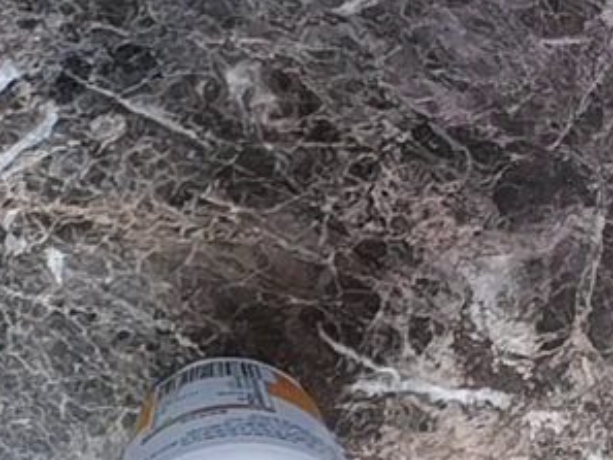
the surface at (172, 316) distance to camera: 17.5 centimeters
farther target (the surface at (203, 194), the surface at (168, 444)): the surface at (203, 194)
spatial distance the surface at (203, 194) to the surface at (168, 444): 7.9 centimeters
